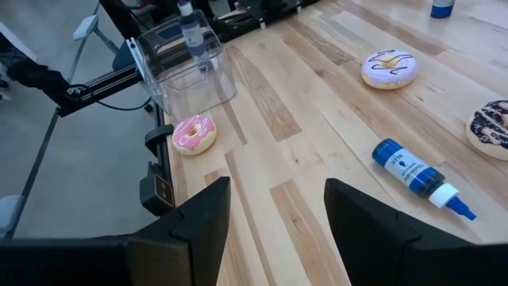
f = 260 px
Query: Is 50 centimetres more than the distance from the fingertips to the bottle near 421,177?
Result: yes
Query: Left or right of the claw is the chocolate donut near 487,124?
Result: right
Query: Forward distance along the gripper's axis, fingertips to the chocolate donut near 487,124? Say it as you would aloud.
Result: twenty centimetres
